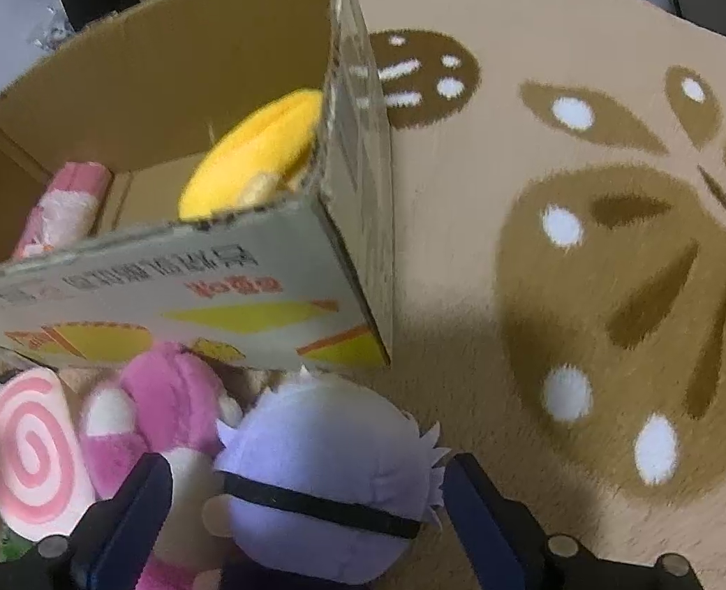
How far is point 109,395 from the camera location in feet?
0.407

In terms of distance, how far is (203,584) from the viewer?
0.104 metres

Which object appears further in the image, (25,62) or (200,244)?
(25,62)

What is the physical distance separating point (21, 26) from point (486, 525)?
1372 mm

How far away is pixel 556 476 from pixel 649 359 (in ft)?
0.211

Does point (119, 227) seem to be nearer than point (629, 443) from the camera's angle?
No

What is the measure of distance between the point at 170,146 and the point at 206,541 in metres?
0.227

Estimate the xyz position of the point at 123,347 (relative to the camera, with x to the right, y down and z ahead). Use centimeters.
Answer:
(-9.9, 2.0, 15.8)

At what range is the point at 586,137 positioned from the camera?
205 mm

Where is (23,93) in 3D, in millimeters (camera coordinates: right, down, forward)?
(-193, -130, 176)

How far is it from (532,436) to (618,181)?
5.41 inches

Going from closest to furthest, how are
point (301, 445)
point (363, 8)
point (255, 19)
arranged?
point (301, 445)
point (255, 19)
point (363, 8)

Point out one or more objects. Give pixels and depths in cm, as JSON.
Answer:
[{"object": "cardboard box", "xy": [198, 295], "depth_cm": 10.8}]

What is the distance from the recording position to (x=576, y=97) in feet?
0.727

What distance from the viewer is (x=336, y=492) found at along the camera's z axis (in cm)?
10.9

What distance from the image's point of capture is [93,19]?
76.0cm

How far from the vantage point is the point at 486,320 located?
17.3cm

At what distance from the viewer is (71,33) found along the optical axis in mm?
784
